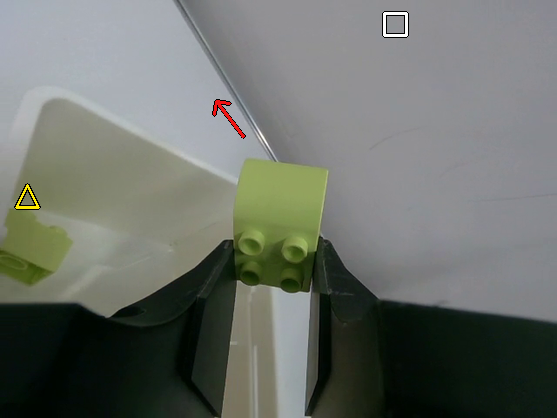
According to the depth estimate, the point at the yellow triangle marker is 182 mm from the camera.
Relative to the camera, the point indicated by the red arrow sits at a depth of 370 mm.
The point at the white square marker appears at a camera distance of 361 mm.
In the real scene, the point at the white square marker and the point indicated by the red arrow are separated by 207 mm, point to point.
